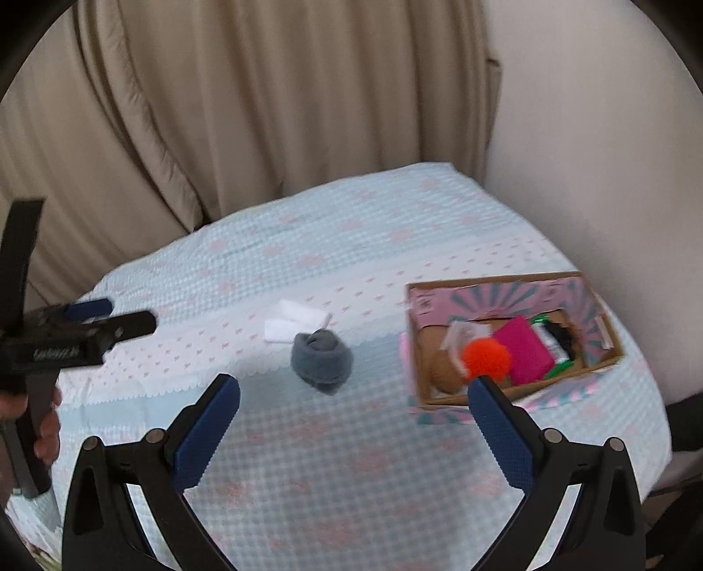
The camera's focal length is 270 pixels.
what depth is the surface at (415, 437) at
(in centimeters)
31.4
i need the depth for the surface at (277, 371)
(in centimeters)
40.9
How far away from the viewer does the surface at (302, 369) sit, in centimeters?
35.7
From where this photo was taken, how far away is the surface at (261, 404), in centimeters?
37.2
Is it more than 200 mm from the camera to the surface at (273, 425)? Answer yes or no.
yes
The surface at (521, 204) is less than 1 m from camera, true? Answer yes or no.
yes
